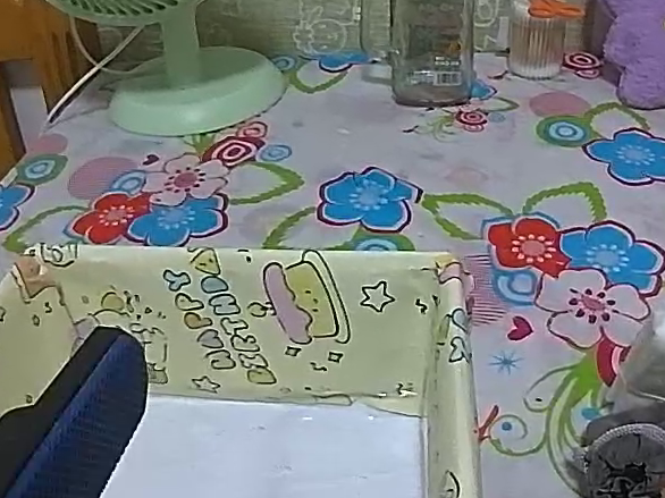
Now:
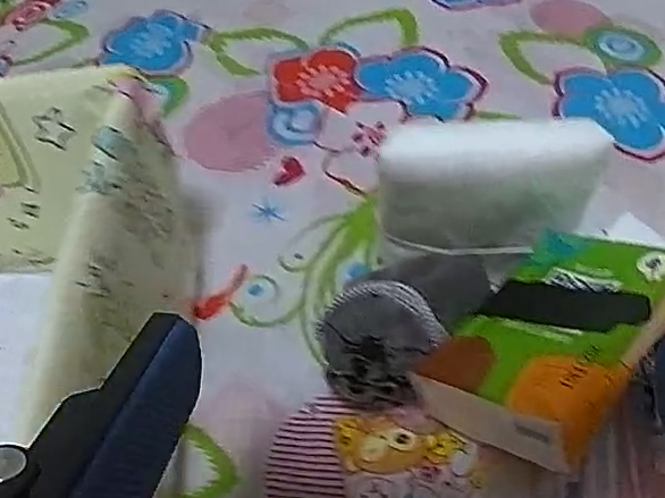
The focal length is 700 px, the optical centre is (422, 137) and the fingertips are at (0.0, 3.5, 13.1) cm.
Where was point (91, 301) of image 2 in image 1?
[479, 444]
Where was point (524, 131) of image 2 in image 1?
out of view
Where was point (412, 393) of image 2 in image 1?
out of view
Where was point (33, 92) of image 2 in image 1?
[358, 266]
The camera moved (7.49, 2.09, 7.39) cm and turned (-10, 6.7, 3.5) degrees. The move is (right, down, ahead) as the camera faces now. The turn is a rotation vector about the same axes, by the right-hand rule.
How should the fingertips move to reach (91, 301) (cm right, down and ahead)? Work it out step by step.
In image 1: (479, 444)
Lens distortion: too large to triangulate
Estimated depth ≈ 14.8 cm
Right of the camera ≈ -7.8 cm
Down from the camera ≈ 3.8 cm
From the fingertips = (right, down, depth) - fingertips = (-7.8, 3.8, 14.8) - (0.0, 3.5, 13.1) = (-7.8, 0.3, 1.7) cm
Between the fingers? no
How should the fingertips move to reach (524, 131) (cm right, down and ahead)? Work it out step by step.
In image 1: out of view, so can't triangulate
Estimated depth ≈ 20.4 cm
Right of the camera = (x - centre x) · depth / focal length = (524 - 422) · 20.4 / 700 = 3.0 cm
Down from the camera = (y - centre y) · depth / focal length = (131 - 137) · 20.4 / 700 = -0.2 cm
From the fingertips = (right, down, depth) - fingertips = (3.0, -0.2, 20.4) - (0.0, 3.5, 13.1) = (3.0, -3.7, 7.3) cm
Between the fingers? no
